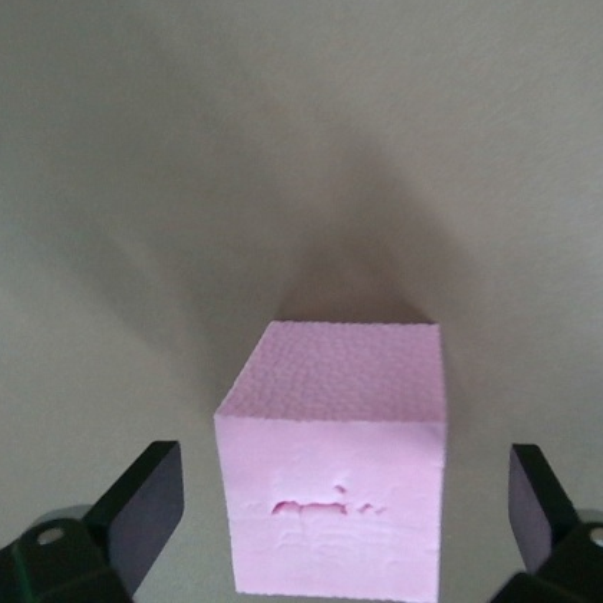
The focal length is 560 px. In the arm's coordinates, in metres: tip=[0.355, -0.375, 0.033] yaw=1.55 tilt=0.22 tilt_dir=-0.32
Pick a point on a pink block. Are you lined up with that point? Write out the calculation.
Pink block: at (335, 460)
Spot straight below the gripper: (345, 474)
Offset right in the image ~ 0.001 m
Offset up in the image ~ 0.018 m
Image right, in the arm's axes = (cos(yaw), sin(yaw)) = (cos(1.55), sin(1.55)) = (0.021, 1.000)
Image up, in the arm's axes = (-sin(yaw), cos(yaw)) = (-1.000, 0.021)
Move = offset right * image right + offset up * image up = 0.001 * (0.021, 1.000) + 0.018 * (-1.000, 0.021) = (-0.018, 0.001) m
Goal = tip + move = (0.355, -0.375) + (-0.018, 0.001) = (0.337, -0.374) m
Distance to move = sqrt((-0.018)**2 + 0.001**2) = 0.018 m
Lined up (within 0.02 m)? 0.018 < 0.02, so yes
